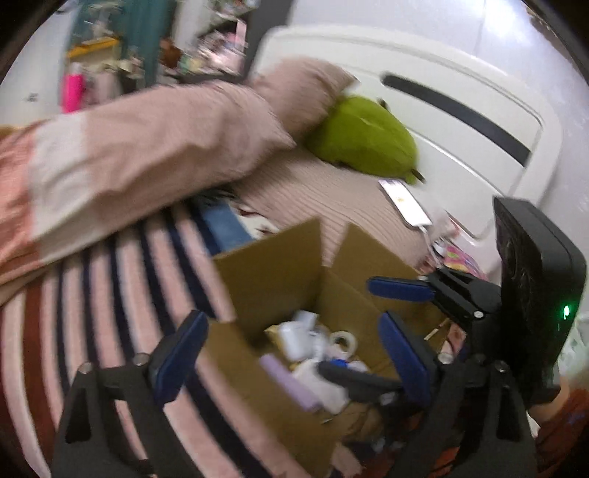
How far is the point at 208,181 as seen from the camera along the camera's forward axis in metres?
0.44

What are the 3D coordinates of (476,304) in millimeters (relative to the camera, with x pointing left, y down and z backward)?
(-138, 42, -125)

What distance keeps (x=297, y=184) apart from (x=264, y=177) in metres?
0.09

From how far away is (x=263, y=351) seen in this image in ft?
0.93

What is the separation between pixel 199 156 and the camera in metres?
0.40

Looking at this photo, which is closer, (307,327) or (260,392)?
(260,392)

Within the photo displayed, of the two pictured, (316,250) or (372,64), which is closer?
(316,250)

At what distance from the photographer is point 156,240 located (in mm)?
394

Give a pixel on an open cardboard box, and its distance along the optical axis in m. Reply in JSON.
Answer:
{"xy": [272, 257], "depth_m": 0.220}

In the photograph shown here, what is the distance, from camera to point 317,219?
24.7 centimetres

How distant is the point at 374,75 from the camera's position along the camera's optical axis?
0.58 meters

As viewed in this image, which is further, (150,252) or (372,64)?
(372,64)

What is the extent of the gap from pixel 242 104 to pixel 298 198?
242 millimetres

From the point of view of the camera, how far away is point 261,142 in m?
0.41

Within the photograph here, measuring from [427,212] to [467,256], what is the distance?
7.93 inches

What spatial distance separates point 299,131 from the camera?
1.695ft

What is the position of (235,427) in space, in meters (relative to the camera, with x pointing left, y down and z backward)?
(0.071, 0.220, -0.206)

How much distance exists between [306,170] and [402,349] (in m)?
0.52
